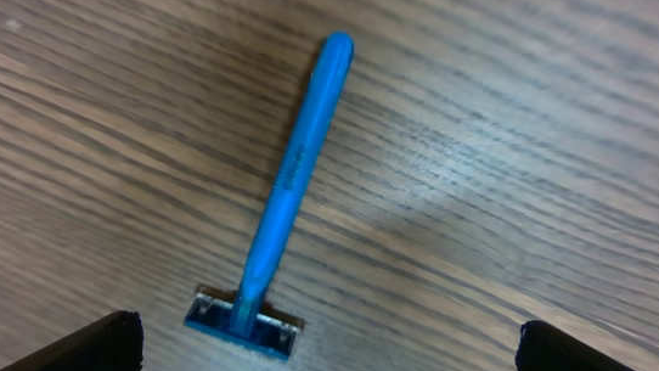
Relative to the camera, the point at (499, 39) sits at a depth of 5.3 inches.
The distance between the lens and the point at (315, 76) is 5.0 inches.
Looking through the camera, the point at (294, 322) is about 5.9 inches away.
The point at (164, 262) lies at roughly 5.9 inches from the camera.
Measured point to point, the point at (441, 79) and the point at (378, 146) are 1.2 inches apart.
